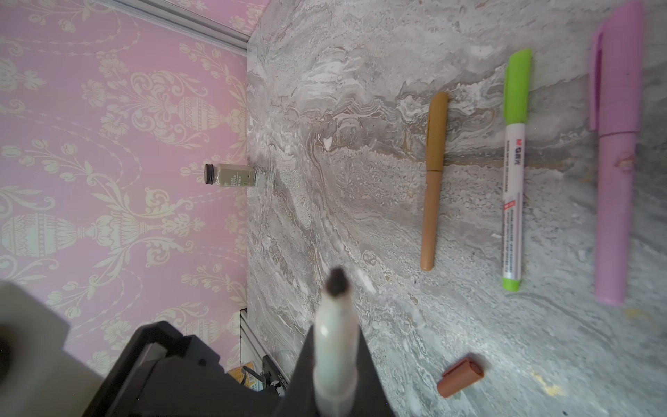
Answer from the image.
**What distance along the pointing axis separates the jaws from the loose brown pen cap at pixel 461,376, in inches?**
around 1.6 in

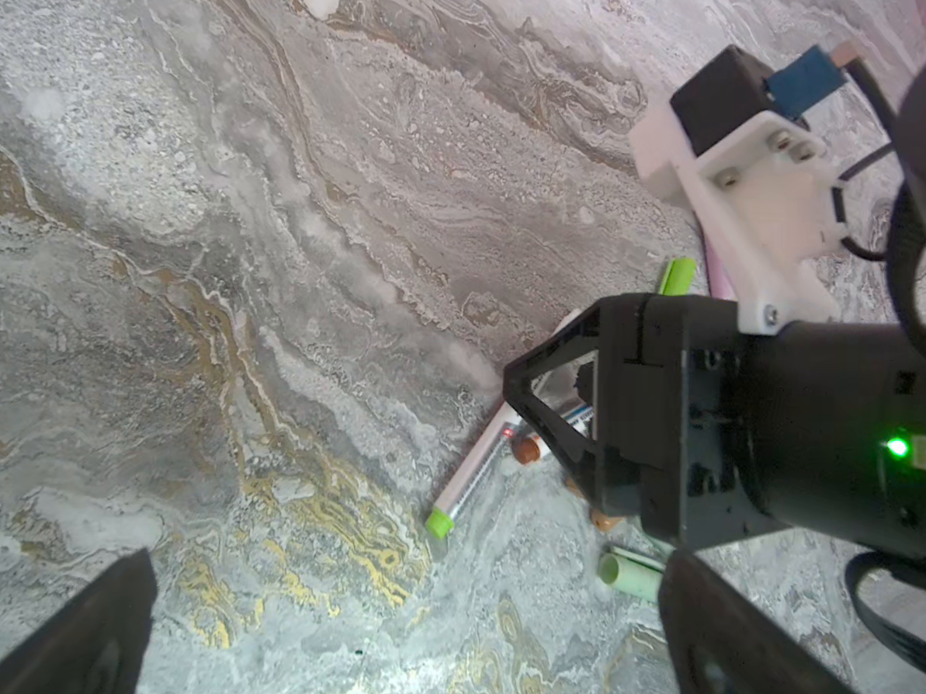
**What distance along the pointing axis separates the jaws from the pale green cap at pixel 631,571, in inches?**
around 3.9 in

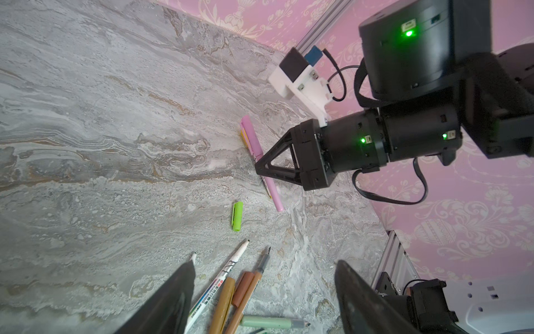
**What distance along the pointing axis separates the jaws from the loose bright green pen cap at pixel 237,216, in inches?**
around 6.3 in

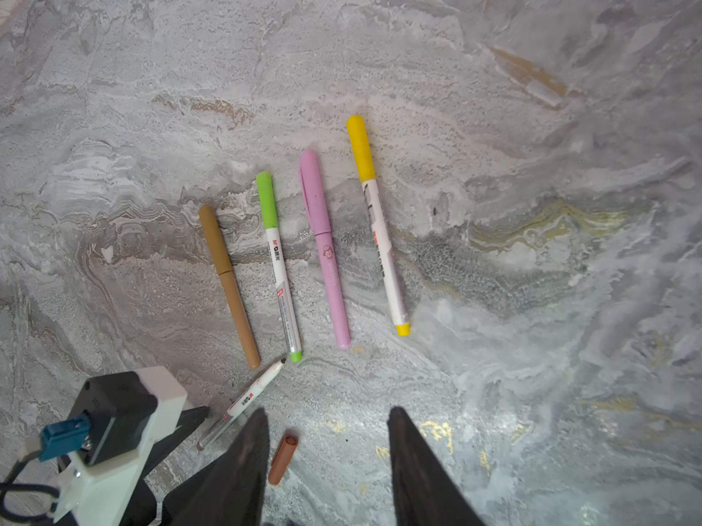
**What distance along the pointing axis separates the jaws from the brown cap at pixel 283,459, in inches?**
around 3.3 in

